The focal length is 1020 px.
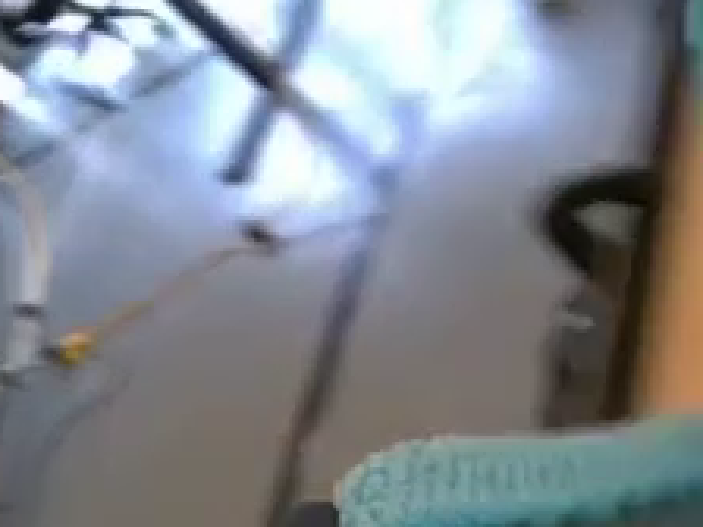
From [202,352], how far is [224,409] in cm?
24.8

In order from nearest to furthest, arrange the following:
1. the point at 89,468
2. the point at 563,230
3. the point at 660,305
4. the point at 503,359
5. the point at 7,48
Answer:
the point at 660,305 → the point at 563,230 → the point at 503,359 → the point at 89,468 → the point at 7,48

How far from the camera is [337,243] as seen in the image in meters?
2.43

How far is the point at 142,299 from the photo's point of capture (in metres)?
2.92

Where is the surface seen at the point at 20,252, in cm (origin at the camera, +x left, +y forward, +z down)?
(127.2, 382.6, -4.2)

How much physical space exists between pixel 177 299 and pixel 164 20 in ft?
5.64

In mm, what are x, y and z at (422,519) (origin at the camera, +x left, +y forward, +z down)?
(-7, 95, 24)

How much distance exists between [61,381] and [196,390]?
0.73m

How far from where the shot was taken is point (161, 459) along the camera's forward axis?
237.7cm

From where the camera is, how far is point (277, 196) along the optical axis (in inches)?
108.20

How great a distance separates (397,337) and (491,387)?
0.31m

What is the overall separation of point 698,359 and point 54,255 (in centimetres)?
330.5

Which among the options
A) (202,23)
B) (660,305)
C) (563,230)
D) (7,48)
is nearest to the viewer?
(660,305)

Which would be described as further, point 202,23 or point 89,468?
point 202,23

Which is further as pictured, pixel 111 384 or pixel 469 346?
pixel 111 384

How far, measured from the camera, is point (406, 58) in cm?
270.0

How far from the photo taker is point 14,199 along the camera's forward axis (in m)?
4.25

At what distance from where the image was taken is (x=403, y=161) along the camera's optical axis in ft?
8.01

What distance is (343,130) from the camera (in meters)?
2.73

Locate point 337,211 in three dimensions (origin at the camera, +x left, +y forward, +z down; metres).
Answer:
(0.040, 2.504, -0.121)

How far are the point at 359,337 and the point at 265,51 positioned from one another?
1.45 meters

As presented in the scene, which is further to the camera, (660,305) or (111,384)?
(111,384)

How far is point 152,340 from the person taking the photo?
275.7 cm
